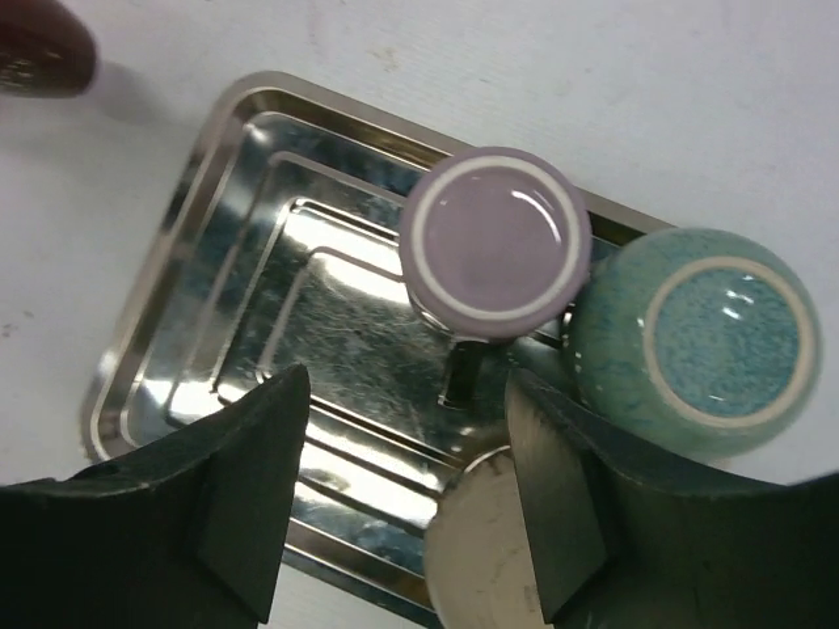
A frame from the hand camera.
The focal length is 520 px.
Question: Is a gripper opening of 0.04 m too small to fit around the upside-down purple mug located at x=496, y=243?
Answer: Yes.

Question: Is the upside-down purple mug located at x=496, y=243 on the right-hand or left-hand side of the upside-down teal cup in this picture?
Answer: Left.

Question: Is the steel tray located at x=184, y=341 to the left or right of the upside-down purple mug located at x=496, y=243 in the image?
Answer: Left.

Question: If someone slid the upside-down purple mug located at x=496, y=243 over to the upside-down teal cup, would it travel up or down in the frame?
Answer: Down.

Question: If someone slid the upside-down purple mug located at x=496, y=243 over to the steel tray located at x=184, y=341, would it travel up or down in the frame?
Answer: Down.

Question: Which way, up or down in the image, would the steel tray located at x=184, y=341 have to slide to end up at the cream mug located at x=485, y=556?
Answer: Down.

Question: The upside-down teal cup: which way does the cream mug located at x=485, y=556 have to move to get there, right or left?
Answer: Right.

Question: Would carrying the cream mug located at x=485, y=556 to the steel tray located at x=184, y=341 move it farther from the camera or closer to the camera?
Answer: Farther.

